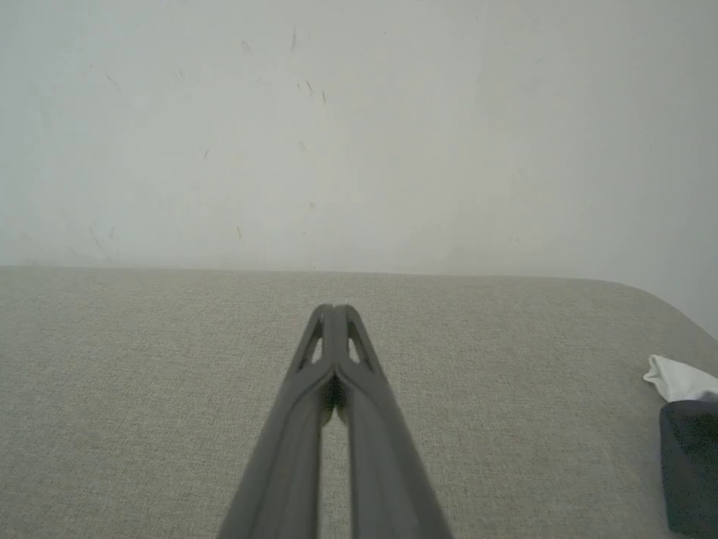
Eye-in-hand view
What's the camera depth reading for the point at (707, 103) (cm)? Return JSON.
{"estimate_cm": 46.6}
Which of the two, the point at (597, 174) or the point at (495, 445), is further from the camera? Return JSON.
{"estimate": "point at (597, 174)"}
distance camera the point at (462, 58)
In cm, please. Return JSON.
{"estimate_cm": 45.7}
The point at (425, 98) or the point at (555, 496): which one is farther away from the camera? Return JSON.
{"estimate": "point at (425, 98)"}
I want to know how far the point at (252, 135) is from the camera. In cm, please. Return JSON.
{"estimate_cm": 51.5}
